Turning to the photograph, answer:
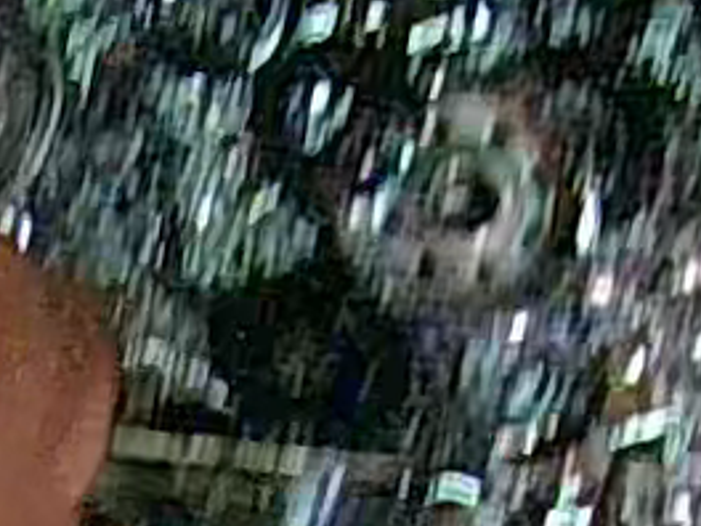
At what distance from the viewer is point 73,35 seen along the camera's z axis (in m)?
0.477

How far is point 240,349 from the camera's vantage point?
19.25 inches

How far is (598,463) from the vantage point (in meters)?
0.505

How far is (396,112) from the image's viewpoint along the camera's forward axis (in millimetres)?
491

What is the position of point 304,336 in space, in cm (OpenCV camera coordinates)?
(-1.3, 2.0, 49.1)

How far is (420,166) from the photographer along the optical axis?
19.32 inches

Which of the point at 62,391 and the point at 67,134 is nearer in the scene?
the point at 62,391

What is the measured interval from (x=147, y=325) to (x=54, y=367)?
9.9cm

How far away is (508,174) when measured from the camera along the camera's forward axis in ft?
1.616

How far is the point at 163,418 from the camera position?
0.485m

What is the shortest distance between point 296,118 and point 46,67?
0.070 meters

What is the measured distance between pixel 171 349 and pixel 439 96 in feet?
0.331

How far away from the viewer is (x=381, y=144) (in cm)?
49.0

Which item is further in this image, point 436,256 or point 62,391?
point 436,256

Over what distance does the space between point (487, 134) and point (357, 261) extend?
0.163 feet

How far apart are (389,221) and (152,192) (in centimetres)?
6.5

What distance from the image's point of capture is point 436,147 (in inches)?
19.33

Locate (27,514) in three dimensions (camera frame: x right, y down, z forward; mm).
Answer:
(-70, 54, 381)

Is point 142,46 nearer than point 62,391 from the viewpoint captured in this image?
No

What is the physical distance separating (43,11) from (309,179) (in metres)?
0.086

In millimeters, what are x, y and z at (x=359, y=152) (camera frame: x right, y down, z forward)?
(2, -30, 490)
